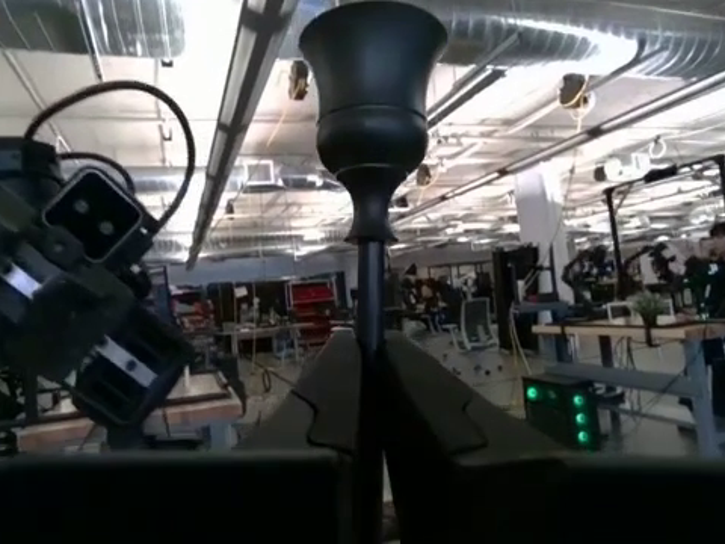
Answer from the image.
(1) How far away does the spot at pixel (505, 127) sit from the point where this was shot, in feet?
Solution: ~17.6 ft
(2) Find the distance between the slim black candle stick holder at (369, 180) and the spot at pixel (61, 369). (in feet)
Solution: ~0.7 ft
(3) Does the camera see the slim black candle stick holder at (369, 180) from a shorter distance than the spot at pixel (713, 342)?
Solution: yes
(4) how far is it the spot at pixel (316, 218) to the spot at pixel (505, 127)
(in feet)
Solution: ~7.4 ft
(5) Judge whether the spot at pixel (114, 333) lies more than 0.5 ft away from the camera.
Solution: yes
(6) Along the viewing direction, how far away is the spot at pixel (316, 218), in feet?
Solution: ~18.4 ft
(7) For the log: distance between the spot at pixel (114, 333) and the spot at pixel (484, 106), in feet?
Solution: ~16.7 ft
